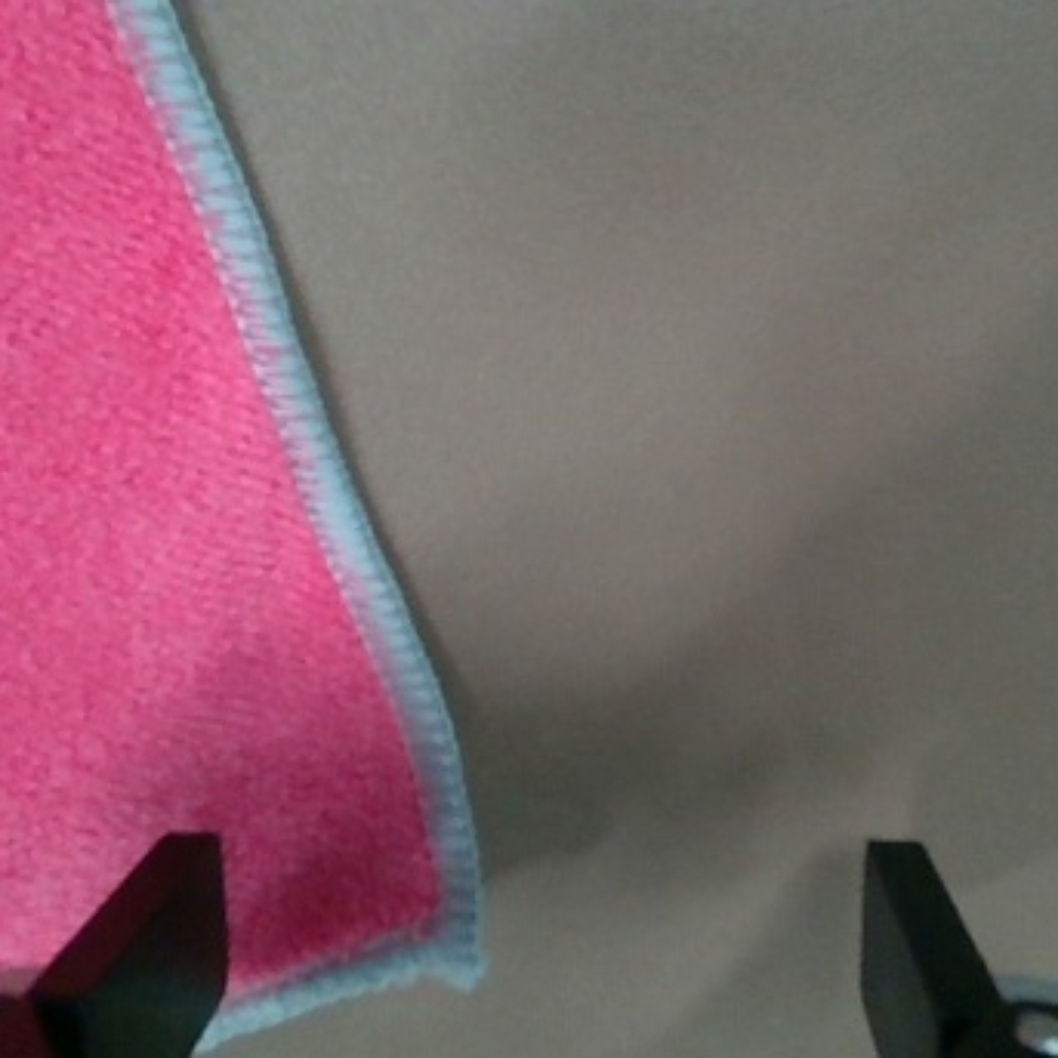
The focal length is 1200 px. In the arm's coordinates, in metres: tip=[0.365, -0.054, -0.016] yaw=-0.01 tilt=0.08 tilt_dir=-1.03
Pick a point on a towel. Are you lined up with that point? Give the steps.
Towel: at (20, 590)
Where the gripper would land: (555, 874)
Offset right in the picture ≈ -0.062 m
Offset up in the picture ≈ 0.046 m
Picture right, in the arm's axes = (cos(yaw), sin(yaw)) = (cos(-0.01), sin(-0.01)) = (1.000, -0.010)
Picture up, in the arm's axes = (-sin(yaw), cos(yaw)) = (0.010, 1.000)
Move = offset right × picture right + offset up × picture up = -0.062 × (1.000, -0.010) + 0.046 × (0.010, 1.000) = (-0.062, 0.047) m
Goal = tip + move = (0.365, -0.054) + (-0.062, 0.047) = (0.303, -0.007) m
Length of the move = √((-0.062)² + 0.047²) = 0.078 m
Lined up (within 0.02 m)? 0.078 ≥ 0.02, so no
